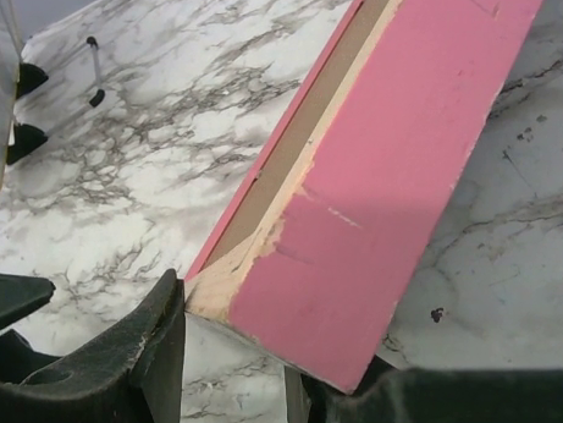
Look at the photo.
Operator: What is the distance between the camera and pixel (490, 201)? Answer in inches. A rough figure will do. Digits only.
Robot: 13
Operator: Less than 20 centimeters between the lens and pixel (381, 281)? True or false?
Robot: True
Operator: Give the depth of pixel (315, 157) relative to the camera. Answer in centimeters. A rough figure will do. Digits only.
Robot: 7
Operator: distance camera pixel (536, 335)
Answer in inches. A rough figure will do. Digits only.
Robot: 11
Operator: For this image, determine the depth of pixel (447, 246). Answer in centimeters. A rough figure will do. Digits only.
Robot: 31
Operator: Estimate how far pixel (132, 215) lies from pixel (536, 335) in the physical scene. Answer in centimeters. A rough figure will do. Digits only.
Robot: 36
